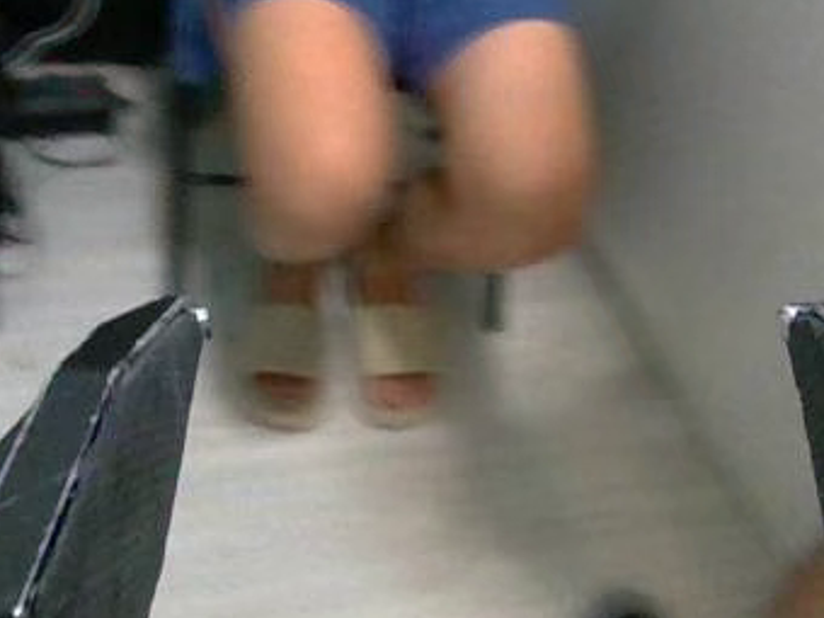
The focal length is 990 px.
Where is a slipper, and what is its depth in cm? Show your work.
Pixel: (284, 345)
Edge pixels: (282, 304), (282, 430)
Apparent size = 430 - 304 = 126 px
Real size ≈ 13.9 cm
Depth = focal length × real size / apparent size = 990 × 13.9 / 126 = 109.2 cm
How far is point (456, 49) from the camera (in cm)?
87.7
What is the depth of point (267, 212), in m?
0.835
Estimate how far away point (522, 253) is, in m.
0.873
